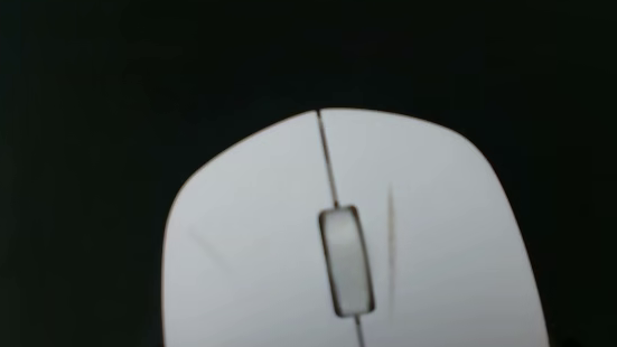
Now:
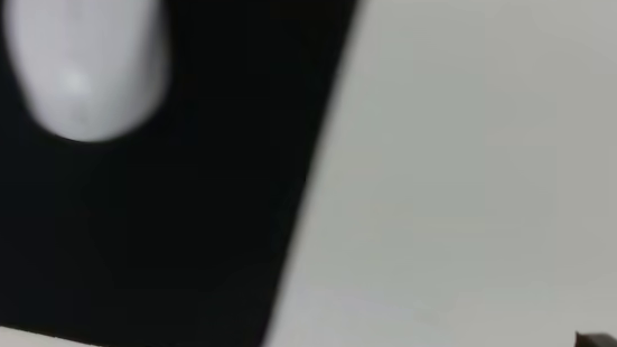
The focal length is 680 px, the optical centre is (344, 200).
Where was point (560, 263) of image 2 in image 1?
out of view
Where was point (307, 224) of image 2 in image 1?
out of view
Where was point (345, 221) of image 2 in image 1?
out of view
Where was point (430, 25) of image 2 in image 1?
out of view
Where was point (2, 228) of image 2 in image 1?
out of view
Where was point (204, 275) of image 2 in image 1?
out of view
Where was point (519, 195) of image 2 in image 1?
out of view
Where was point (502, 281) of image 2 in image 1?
out of view
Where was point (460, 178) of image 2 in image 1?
out of view
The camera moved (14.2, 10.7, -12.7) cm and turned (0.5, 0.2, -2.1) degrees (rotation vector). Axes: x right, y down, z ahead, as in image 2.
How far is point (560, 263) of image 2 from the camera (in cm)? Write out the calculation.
In image 1: out of view, so can't triangulate
Depth ≈ 33.1 cm
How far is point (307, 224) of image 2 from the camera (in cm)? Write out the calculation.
In image 1: out of view, so can't triangulate
Depth ≈ 32.4 cm
